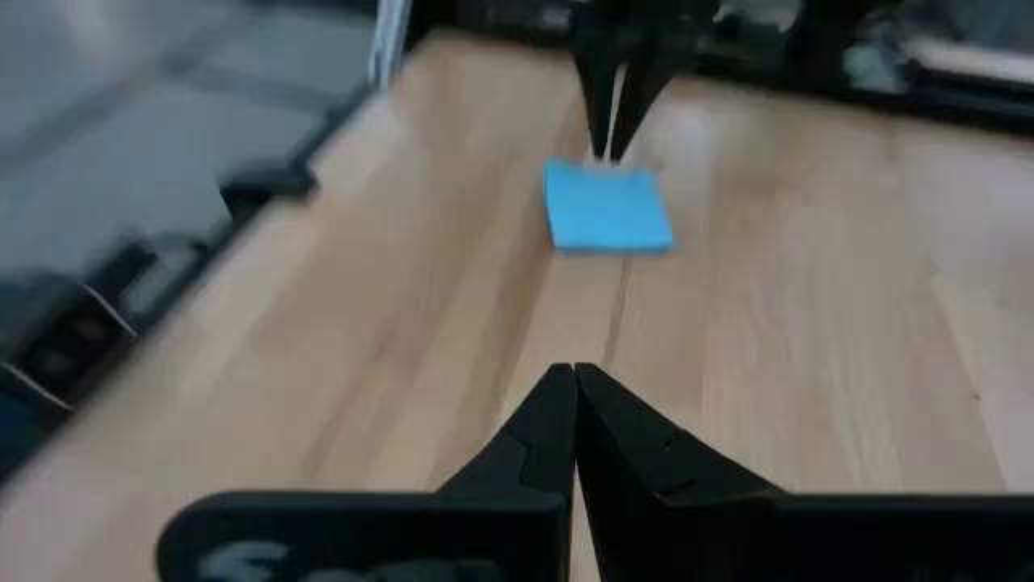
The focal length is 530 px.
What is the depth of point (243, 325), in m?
0.276
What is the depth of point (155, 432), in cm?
23.5
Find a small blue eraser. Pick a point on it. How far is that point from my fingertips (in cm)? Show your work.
Where the fingertips would meet: pixel (570, 382), depth ≈ 10.9 cm
Small blue eraser: pixel (605, 207), depth ≈ 34.4 cm
Forward = object depth − fingertip depth = 34.4 − 10.9 = 23.5 cm
Right of the fingertips ≈ 4.6 cm
Down from the fingertips ≈ -7.4 cm
Distance = √(forward² + right² + down²) = √(23.5² + 4.6² + (-7.4)²) = 25.1 cm
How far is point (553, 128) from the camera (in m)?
0.420
